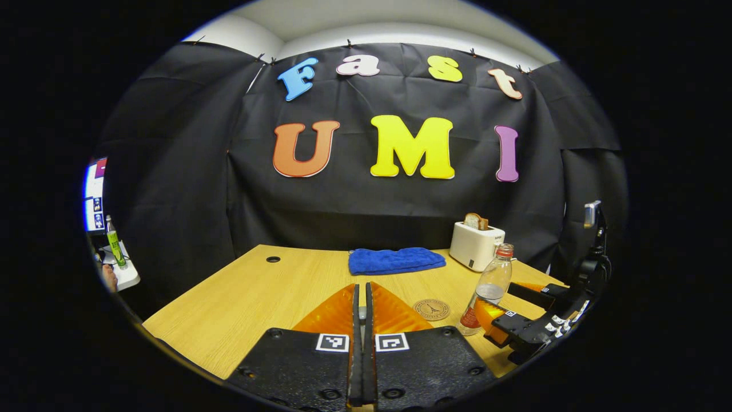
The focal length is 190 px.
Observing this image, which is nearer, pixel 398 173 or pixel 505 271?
pixel 505 271

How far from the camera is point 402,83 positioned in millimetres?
637

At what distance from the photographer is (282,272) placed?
0.48 m

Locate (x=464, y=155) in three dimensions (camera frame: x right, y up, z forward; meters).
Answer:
(0.406, 0.242, 0.622)

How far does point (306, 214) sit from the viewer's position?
0.69 meters

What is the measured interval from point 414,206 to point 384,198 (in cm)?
11.8

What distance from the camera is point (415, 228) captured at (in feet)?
2.21

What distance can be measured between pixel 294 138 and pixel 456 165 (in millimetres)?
687

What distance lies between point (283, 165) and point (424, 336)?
2.558 ft

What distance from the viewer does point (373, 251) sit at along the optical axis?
0.66m

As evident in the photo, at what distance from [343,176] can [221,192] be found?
0.58 metres

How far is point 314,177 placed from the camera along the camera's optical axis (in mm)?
689

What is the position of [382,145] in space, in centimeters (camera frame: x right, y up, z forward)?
(7.4, 27.8, 66.2)

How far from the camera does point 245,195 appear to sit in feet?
2.35

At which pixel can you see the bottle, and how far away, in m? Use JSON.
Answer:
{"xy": [486, 289], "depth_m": 0.200}

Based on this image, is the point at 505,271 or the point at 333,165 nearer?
the point at 505,271

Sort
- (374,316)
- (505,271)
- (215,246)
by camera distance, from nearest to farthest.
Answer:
(374,316) < (505,271) < (215,246)

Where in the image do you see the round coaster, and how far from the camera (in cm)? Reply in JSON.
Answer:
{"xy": [432, 309], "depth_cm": 32.7}

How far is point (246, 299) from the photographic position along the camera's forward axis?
31.3cm
